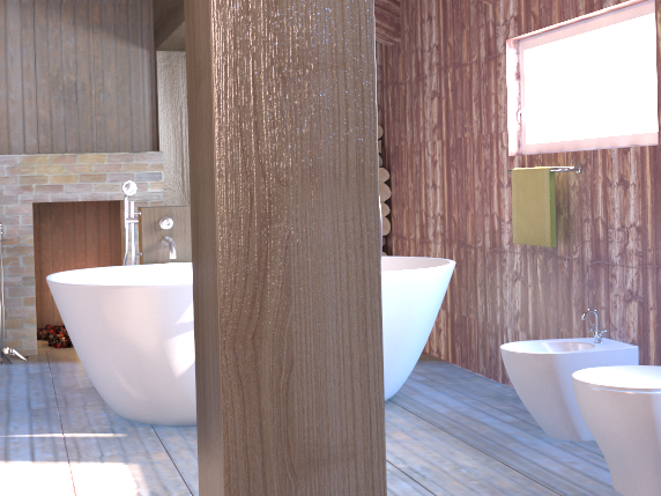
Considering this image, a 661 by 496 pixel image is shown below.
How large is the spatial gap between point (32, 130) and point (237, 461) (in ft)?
18.1

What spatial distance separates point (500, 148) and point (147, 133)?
2640 mm

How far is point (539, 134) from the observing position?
5.27 m

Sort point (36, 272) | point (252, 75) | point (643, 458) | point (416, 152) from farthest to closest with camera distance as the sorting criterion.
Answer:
1. point (36, 272)
2. point (416, 152)
3. point (643, 458)
4. point (252, 75)

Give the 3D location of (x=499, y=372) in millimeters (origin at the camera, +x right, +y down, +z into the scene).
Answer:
(874, 645, 5463)

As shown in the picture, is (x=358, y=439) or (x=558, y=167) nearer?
(x=358, y=439)

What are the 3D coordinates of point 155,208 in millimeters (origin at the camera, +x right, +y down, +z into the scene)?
(-937, -210, 5432)

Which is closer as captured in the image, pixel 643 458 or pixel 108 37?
pixel 643 458

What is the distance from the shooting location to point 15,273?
21.2ft

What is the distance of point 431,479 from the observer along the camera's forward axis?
3704 millimetres

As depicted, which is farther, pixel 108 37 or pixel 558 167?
pixel 108 37

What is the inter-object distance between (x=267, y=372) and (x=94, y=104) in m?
5.54

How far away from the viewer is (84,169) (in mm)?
6559

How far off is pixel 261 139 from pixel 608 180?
3.11 metres

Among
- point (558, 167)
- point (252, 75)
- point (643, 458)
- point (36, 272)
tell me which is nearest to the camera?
point (252, 75)

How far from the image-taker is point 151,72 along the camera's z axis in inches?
270

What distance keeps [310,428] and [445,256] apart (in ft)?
15.0

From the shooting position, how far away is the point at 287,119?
1541 millimetres

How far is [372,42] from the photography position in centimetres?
157

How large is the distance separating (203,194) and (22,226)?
5154mm

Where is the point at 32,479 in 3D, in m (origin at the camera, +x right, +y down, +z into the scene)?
(-1.09, 0.85, 3.72)

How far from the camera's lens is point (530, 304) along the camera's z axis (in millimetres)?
5093

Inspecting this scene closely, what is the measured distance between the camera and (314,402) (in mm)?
1577
